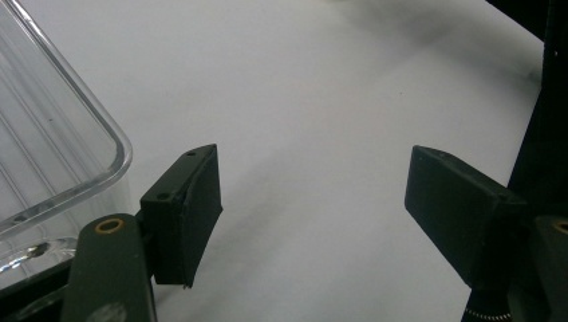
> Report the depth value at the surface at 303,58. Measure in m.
0.239 m from the camera.
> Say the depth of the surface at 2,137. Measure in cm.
It's roughly 13.2 cm from the lens.
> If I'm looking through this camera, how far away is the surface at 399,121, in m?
0.237 m, roughly.
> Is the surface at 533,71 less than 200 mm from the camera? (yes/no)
no
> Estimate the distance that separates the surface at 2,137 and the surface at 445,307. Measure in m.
About 0.241 m, straight-line.
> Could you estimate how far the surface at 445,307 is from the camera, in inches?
That's 6.4 in.
